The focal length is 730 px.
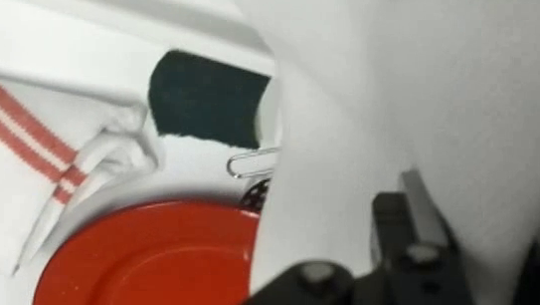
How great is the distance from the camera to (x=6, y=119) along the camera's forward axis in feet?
1.401

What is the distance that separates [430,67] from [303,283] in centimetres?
5.2

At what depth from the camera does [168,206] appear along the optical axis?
45.5cm

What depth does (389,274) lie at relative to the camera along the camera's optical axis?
0.124m

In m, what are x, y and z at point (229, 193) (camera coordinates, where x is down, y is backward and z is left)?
(0.026, -0.462, 0.025)

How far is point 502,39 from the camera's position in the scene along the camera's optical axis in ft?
0.439

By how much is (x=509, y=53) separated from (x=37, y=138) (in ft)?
1.122

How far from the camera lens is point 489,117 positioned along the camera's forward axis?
5.40 inches

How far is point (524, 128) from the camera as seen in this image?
0.446ft

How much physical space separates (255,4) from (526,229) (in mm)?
79

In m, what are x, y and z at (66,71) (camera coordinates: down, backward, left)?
(-0.048, -0.443, 0.120)

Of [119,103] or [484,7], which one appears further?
[119,103]

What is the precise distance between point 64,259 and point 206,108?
144 mm

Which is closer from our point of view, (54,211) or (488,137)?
(488,137)

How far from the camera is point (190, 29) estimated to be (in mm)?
398

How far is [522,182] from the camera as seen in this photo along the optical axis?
137 mm

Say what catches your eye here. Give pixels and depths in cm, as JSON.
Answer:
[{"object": "white towel", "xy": [472, 61], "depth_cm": 13.7}]

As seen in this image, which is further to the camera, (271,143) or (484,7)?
(271,143)
